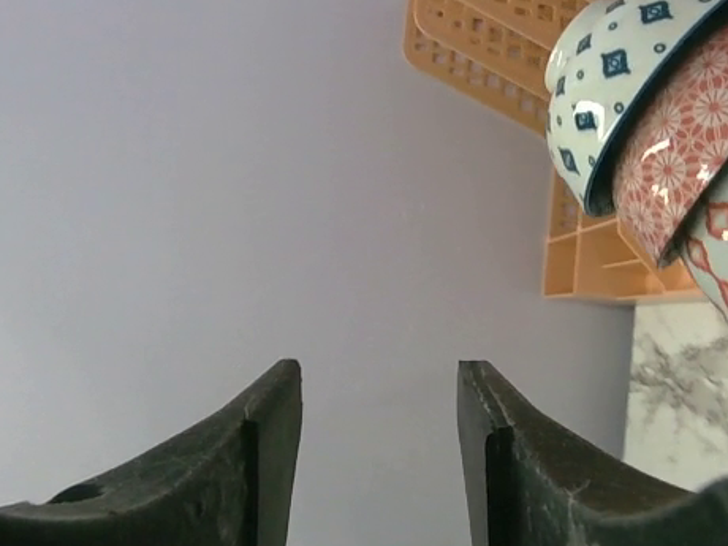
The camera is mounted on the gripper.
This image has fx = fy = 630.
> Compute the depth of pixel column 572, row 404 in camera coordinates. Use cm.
Roughly 67.0cm.
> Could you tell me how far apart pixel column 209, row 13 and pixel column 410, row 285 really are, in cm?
Best guess: 35.5cm.
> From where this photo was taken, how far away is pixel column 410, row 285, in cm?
Maybe 66.6cm.
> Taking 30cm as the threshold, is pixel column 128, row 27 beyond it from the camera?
Yes
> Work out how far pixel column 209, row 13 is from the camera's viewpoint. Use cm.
67.1cm or so.
